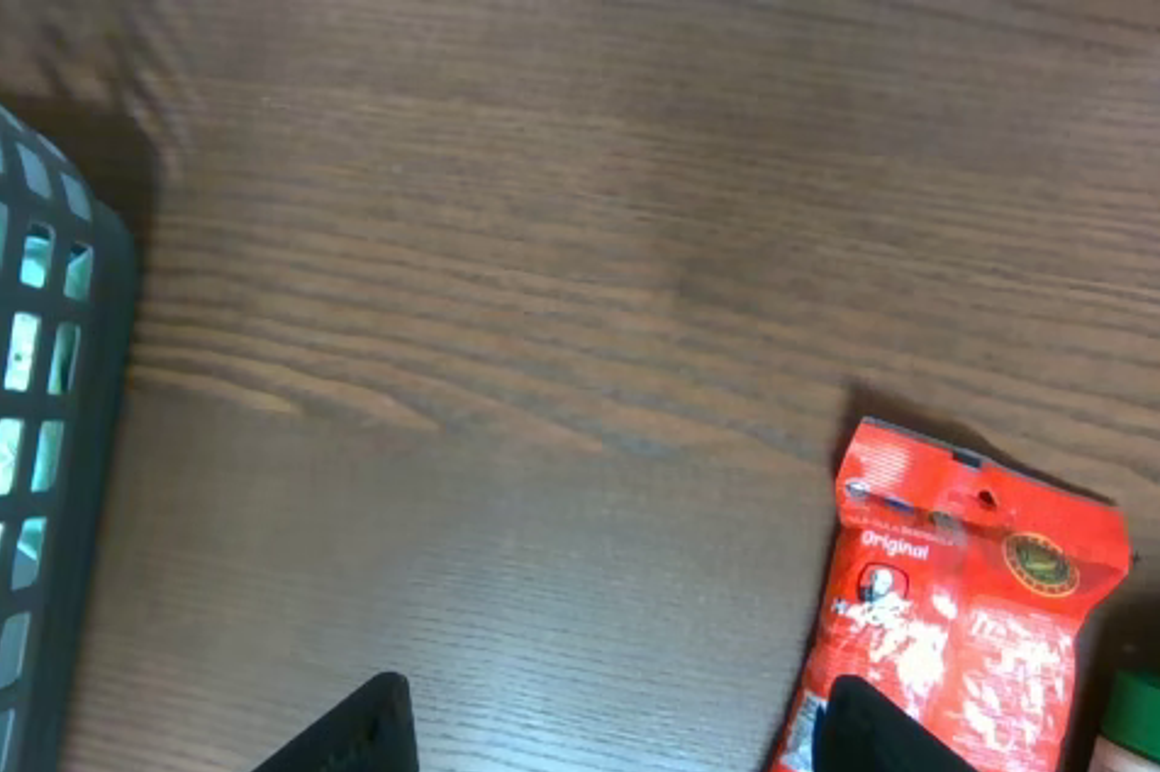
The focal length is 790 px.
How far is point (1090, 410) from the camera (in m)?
0.32
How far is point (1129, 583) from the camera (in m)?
0.32
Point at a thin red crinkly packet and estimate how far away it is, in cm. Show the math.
Pixel: (978, 561)
Endpoints: (819, 625), (1073, 691)
Apparent span = sqrt((1073 - 819)^2 + (691 - 625)^2) = 262 px
Actual span: about 9.2 cm
Depth = focal length * actual span / apparent span = 790 * 9.2 / 262 = 27.7 cm
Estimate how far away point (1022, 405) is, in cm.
32.2
